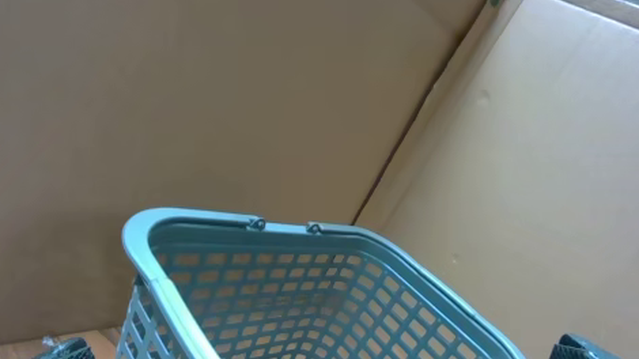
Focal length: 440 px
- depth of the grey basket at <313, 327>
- 66.6 cm
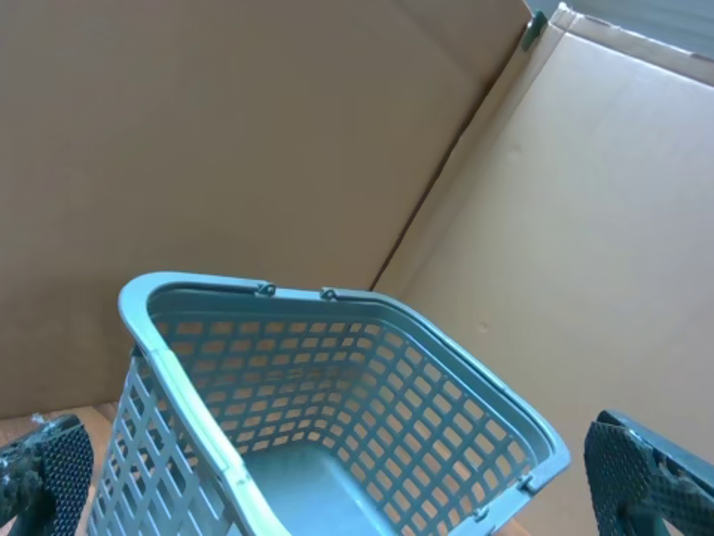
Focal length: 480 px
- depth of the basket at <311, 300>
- 54.0 cm
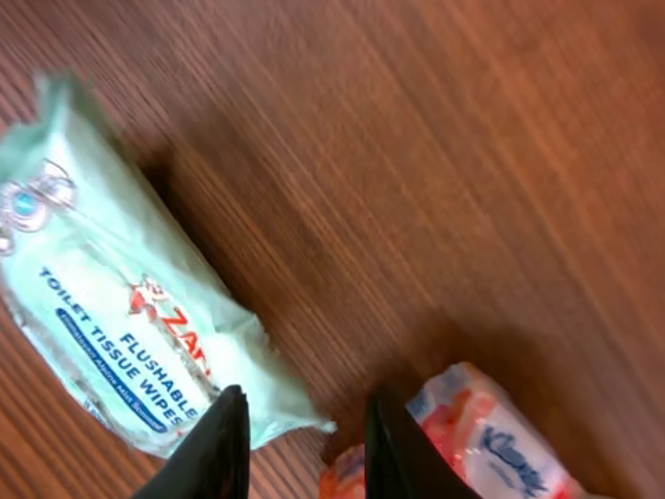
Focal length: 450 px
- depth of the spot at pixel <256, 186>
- 15.5 cm
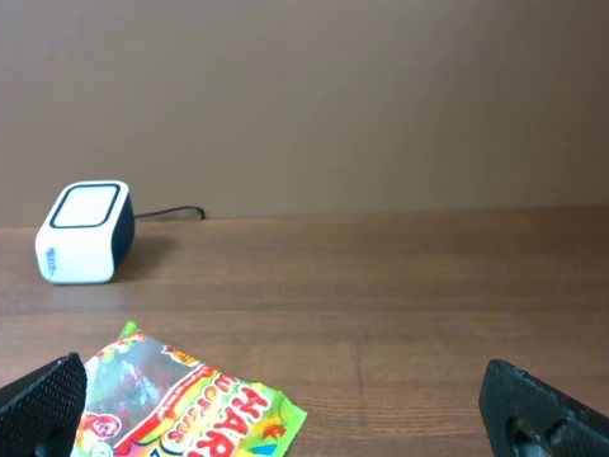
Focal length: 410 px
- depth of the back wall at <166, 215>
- 62.9 cm
